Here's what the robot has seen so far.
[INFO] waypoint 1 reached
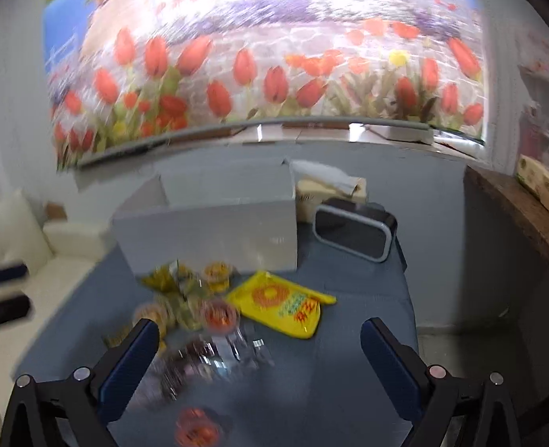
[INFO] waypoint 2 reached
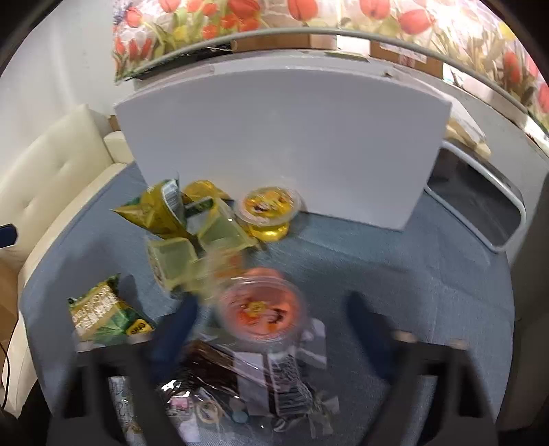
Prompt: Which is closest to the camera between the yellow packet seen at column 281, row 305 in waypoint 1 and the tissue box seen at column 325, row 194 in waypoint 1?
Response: The yellow packet is nearer the lens.

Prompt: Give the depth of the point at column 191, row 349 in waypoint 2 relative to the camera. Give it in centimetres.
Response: The camera is 10.7 cm from the point at column 191, row 349 in waypoint 2.

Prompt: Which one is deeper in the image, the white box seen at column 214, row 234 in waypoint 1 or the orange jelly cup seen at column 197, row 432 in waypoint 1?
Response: The white box.

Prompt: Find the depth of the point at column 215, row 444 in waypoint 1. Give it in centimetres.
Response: It's about 15.1 cm away.

